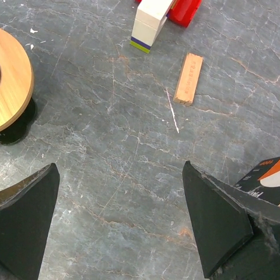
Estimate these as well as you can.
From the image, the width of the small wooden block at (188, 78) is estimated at 1.0 inches.
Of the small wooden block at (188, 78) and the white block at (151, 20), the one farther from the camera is the small wooden block.
